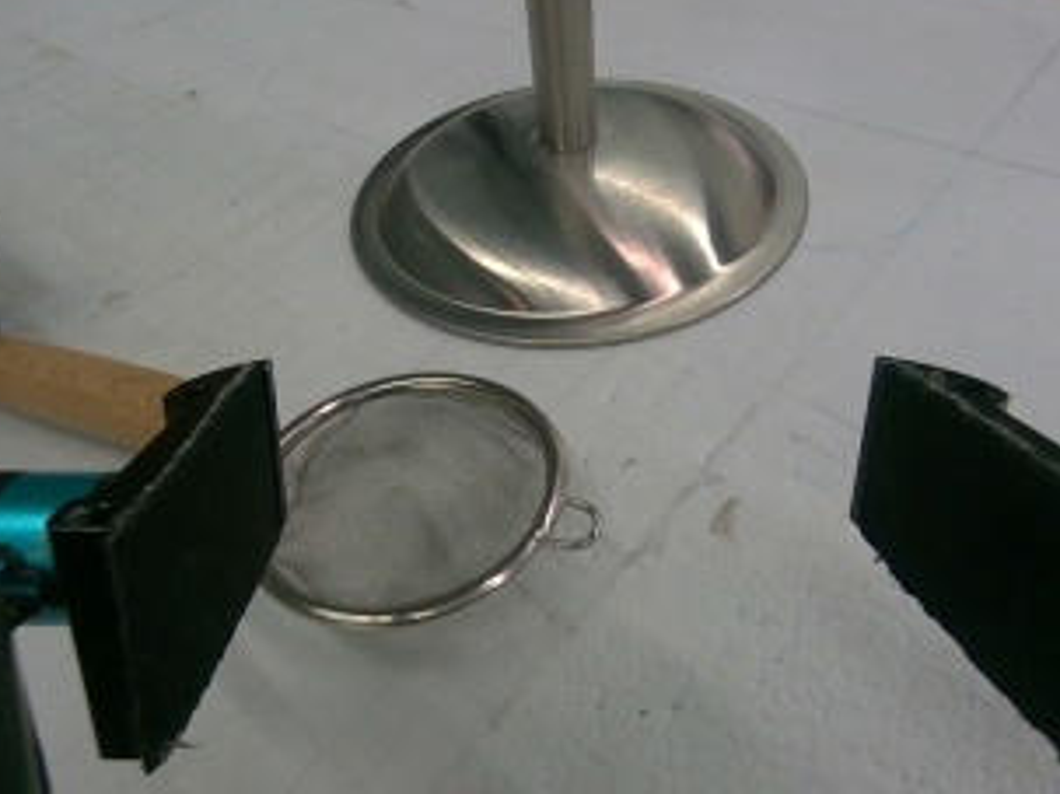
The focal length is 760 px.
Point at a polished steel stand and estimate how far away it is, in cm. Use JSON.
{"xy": [585, 208], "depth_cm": 22.8}
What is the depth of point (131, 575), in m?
0.064
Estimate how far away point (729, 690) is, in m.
0.136
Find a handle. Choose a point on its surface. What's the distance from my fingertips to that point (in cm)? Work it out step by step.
Where the fingertips would meet: at (548, 418), depth ~ 11.2 cm
Handle: at (75, 390), depth ~ 19.0 cm
Ahead = object depth - fingertip depth = 19.0 - 11.2 = 7.8 cm
Right of the fingertips ~ -11.3 cm
Down from the fingertips ~ -0.2 cm
Total distance = sqrt(ahead**2 + right**2 + down**2) = sqrt(7.8**2 + (-11.3)**2 + (-0.2)**2) = 13.7 cm
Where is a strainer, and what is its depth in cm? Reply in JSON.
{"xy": [425, 456], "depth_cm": 18.3}
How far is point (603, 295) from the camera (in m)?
0.207
